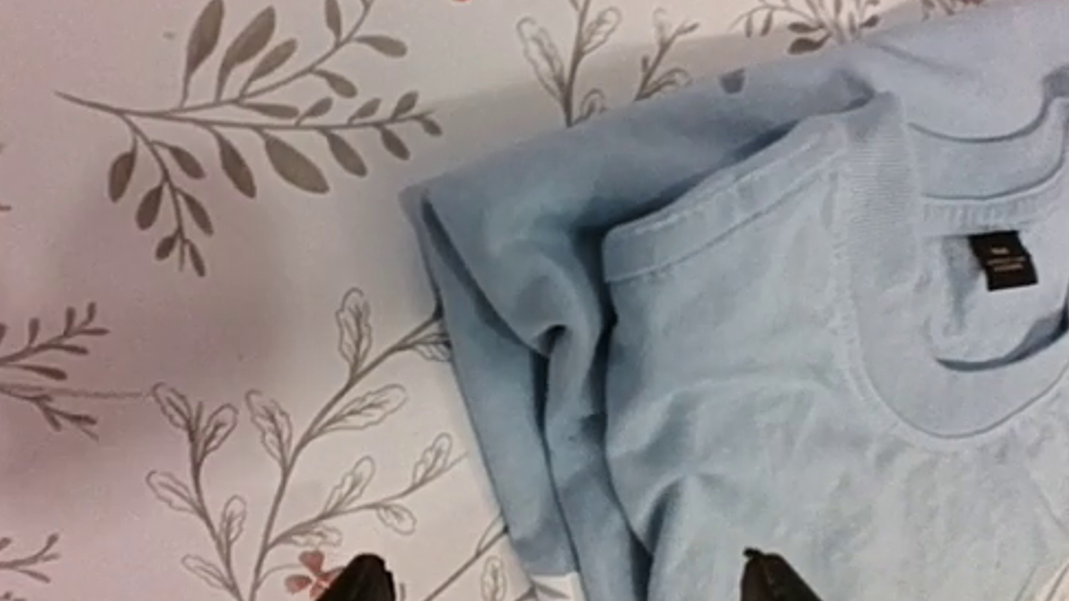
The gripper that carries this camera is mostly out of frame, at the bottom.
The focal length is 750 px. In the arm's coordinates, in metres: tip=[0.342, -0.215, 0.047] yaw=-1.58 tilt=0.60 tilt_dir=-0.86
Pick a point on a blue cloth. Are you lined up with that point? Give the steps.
Blue cloth: pixel (732, 341)
Going straight down, the gripper lands at: (446, 461)
Error right in the image ≈ 0.048 m
Error up in the image ≈ 0.024 m
Image right, in the arm's axes = (cos(yaw), sin(yaw)) = (cos(-1.58), sin(-1.58)) = (-0.009, -1.000)
Image up, in the arm's axes = (-sin(yaw), cos(yaw)) = (1.000, -0.009)
Move = error right × image right + error up × image up = 0.048 × (-0.009, -1.000) + 0.024 × (1.000, -0.009) = (0.024, -0.048) m
New position = tip + move = (0.342, -0.215) + (0.024, -0.048) = (0.366, -0.263) m
Distance to move = √(0.024² + (-0.048)²) = 0.054 m
Lined up (within 0.02 m)? 0.054 ≥ 0.02, so no
